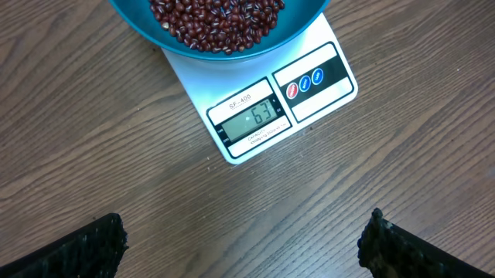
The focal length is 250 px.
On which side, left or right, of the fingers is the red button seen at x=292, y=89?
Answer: right
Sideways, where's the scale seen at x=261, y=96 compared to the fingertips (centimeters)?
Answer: right 1.3 cm
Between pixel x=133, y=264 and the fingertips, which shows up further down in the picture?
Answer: pixel x=133, y=264
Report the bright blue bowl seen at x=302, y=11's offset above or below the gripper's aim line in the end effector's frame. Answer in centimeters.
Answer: up 7.6 cm
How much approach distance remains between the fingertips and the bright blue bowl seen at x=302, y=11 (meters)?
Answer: 0.145 m
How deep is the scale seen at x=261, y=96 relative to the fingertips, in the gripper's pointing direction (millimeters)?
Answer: 165 mm
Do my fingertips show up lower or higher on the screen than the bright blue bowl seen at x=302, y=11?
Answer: lower
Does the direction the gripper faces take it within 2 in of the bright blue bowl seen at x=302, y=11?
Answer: no
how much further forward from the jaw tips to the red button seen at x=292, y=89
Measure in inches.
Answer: 6.7 in
